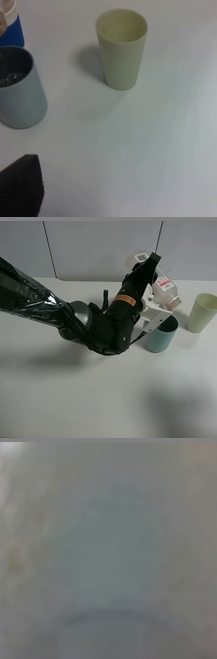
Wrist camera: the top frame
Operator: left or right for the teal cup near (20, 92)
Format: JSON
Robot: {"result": "left"}
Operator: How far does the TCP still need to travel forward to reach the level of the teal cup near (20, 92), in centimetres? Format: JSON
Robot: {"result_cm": 21}
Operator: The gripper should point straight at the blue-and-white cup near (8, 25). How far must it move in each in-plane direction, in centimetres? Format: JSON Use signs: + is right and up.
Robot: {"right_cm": -21, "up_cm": 3}
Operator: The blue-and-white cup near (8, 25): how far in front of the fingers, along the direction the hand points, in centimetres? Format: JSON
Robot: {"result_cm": 33}
